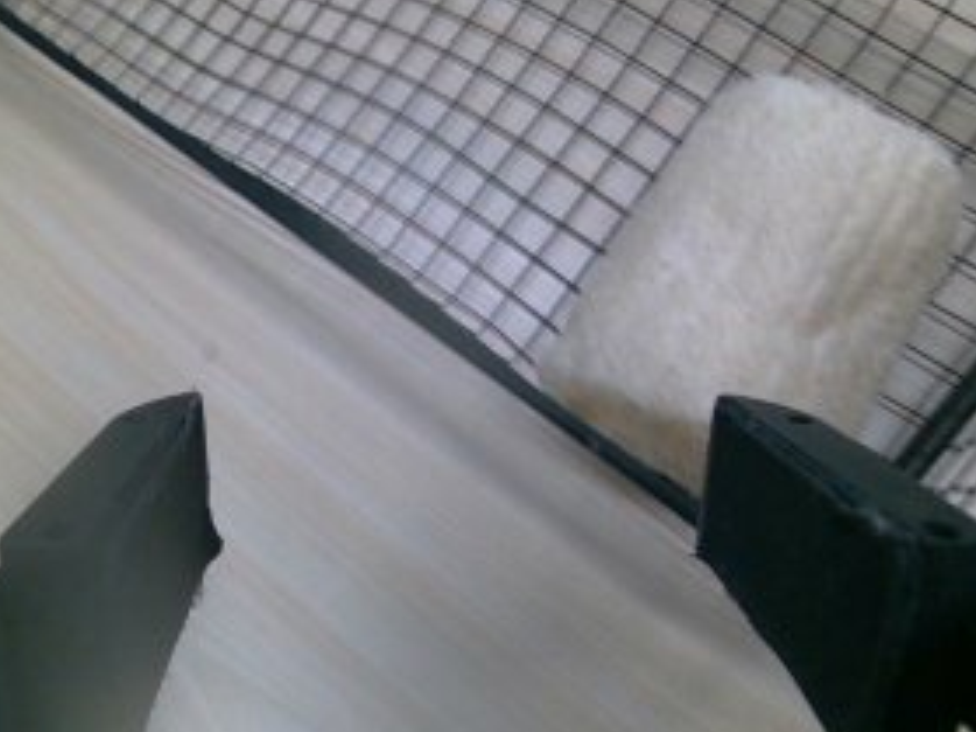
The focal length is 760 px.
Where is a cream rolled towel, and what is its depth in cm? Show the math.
Location: (771, 271)
Endpoints: (655, 467), (873, 112)
Span in pixels = √((873 − 655)² + (467 − 112)²) = 417 px
Actual span ≈ 8.2 cm
Distance from the camera = focal length × actual span / span in pixels = 760 × 8.2 / 417 = 14.9 cm
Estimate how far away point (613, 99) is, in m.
0.226
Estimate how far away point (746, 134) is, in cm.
15.6
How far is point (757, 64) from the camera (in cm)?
21.4
